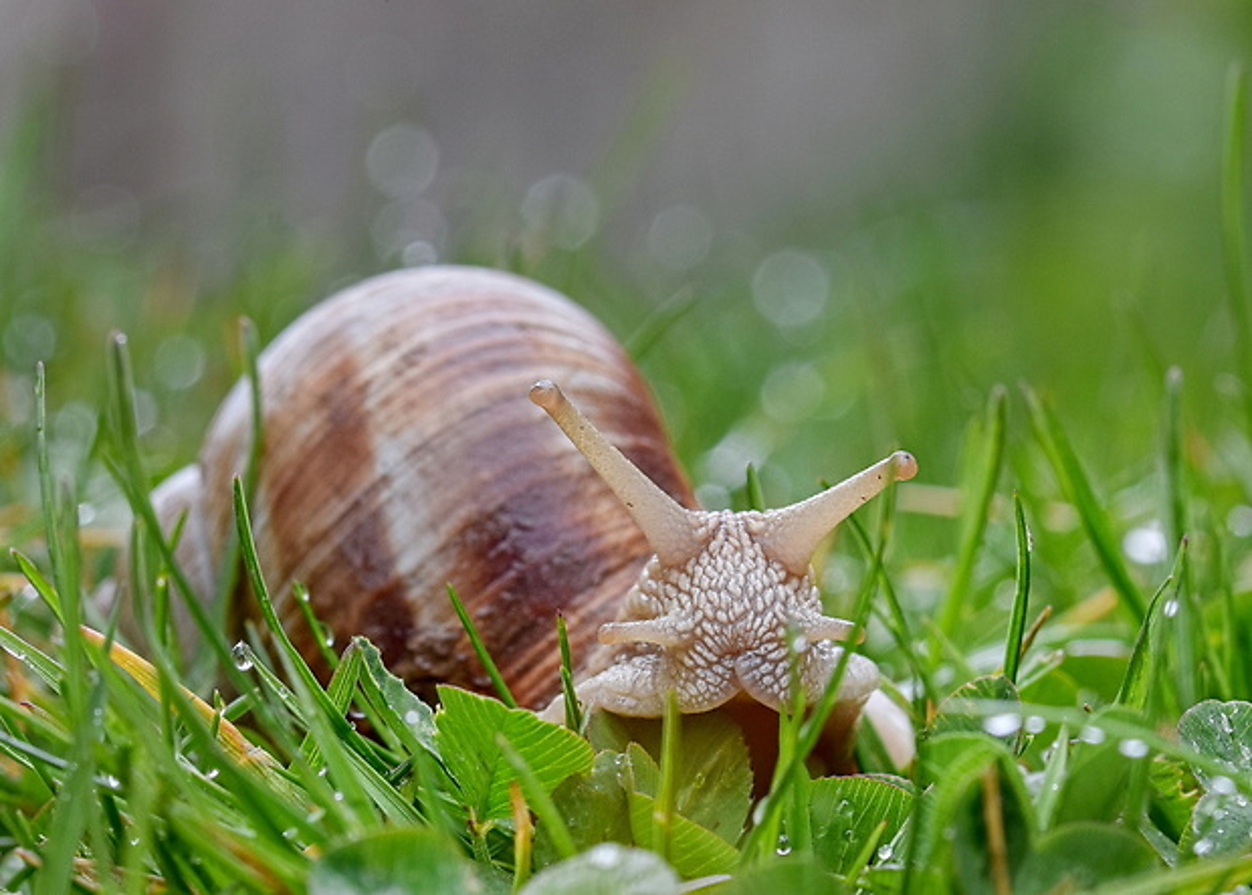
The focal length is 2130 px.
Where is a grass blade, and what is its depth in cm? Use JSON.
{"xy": [976, 512], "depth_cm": 15.0}
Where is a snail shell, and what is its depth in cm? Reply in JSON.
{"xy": [433, 473], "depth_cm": 15.3}
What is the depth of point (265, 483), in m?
0.160
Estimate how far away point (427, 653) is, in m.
0.149
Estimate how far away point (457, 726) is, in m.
0.121
